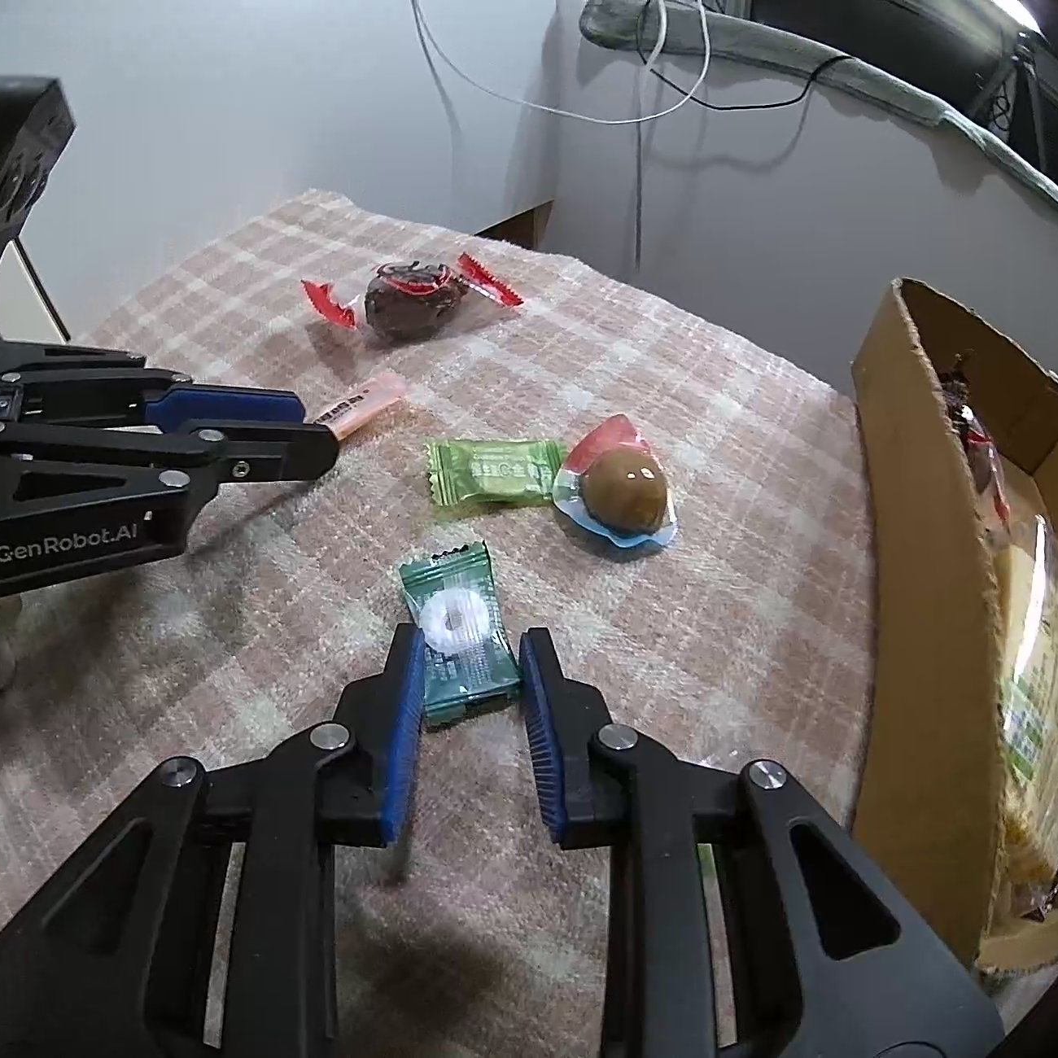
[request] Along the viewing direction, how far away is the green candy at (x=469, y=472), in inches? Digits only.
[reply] 5.9
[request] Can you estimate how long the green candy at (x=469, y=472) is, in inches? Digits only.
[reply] 1.6
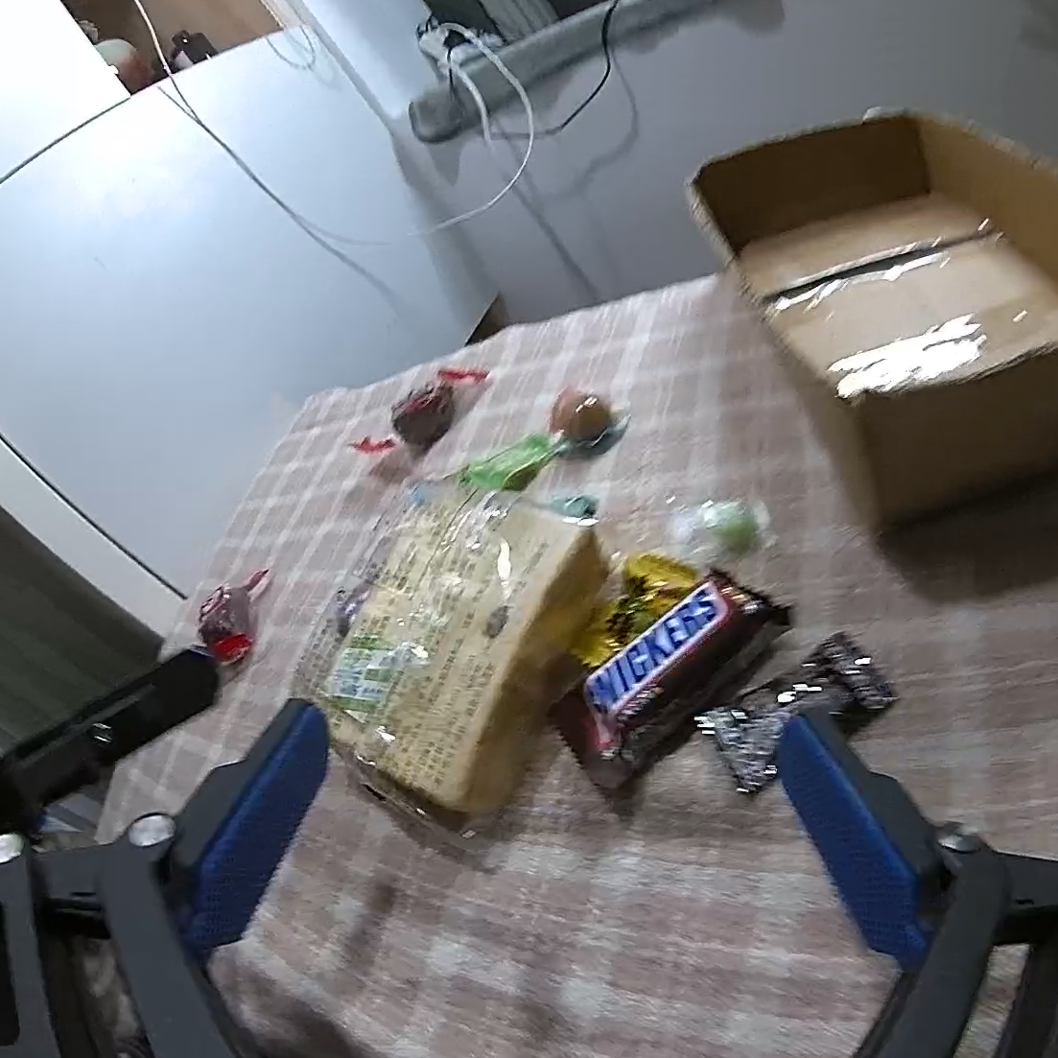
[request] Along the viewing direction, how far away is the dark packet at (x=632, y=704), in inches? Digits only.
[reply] 6.2
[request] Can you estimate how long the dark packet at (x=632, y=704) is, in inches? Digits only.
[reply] 2.8
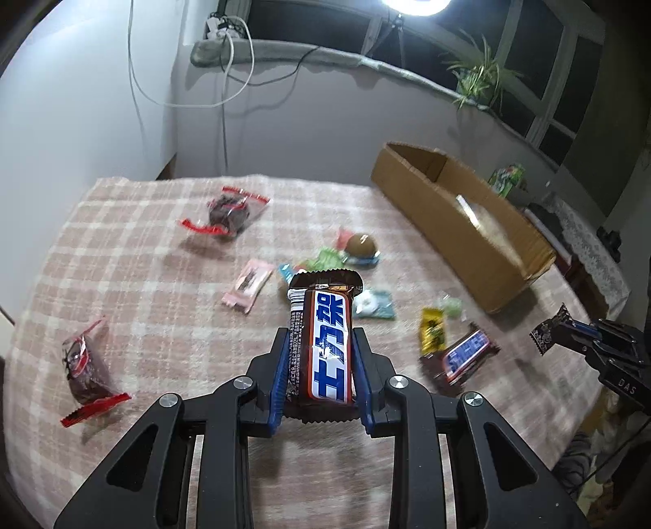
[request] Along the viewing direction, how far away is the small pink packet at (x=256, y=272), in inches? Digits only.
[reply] 7.4
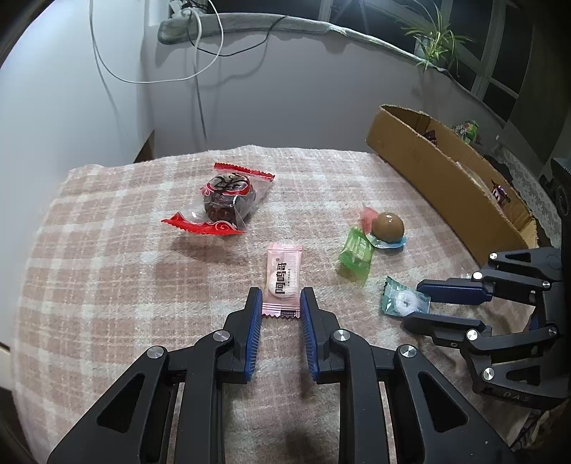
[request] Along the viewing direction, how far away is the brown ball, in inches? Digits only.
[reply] 6.1
